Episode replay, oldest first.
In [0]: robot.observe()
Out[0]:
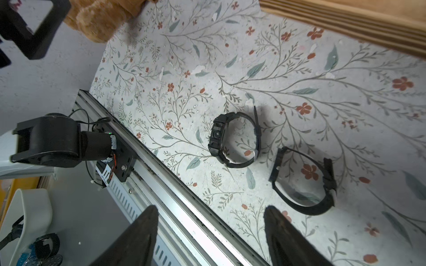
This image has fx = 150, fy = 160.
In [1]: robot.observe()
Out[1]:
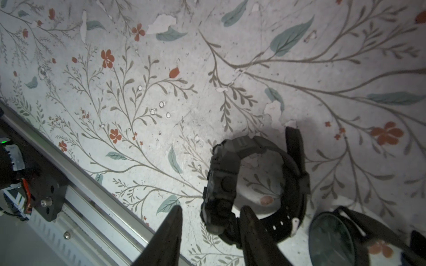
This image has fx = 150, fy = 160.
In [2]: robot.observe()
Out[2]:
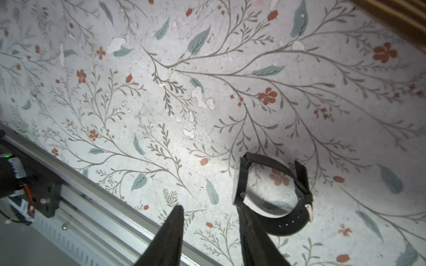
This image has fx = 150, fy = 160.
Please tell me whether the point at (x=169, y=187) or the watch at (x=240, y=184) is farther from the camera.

point at (x=169, y=187)

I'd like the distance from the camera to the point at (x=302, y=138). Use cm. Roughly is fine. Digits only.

13

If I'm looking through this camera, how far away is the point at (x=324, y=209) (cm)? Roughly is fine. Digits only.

14

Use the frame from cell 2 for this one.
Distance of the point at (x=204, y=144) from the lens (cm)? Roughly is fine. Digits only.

16

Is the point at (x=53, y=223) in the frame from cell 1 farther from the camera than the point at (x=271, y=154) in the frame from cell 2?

yes

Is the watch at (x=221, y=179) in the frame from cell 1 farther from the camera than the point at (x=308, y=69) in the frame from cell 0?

no

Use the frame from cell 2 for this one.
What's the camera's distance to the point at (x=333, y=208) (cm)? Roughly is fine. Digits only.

13

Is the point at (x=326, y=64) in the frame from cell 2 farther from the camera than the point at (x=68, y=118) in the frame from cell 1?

no

